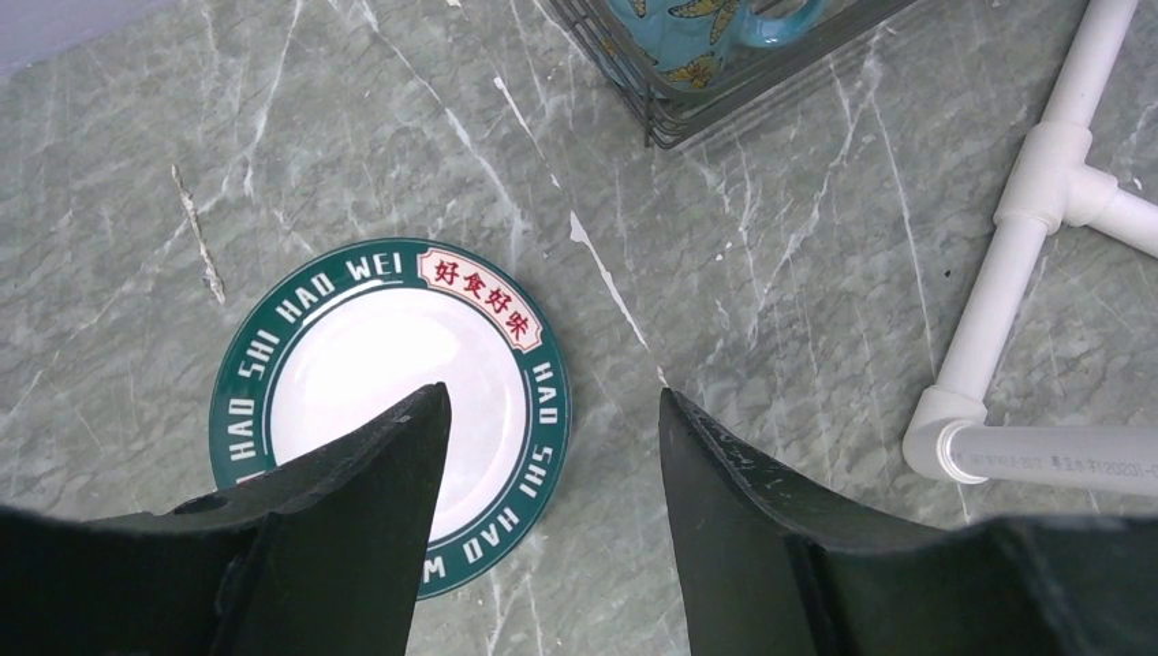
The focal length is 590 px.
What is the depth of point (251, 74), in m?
0.403
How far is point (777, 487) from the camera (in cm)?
8.5
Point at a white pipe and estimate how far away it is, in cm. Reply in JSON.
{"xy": [1095, 458], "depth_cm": 21.7}
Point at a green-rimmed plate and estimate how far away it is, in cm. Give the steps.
Position in the image: (399, 315)
Opposite edges: (249, 316), (554, 486)
Size in the image = √((554 − 249)² + (486 − 316)²) = 349 px
Physical size ≈ 19.9 cm
Distance = focal length × physical size ÷ size in the image = 590 × 19.9 ÷ 349 = 33.6 cm
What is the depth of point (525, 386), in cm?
33.9
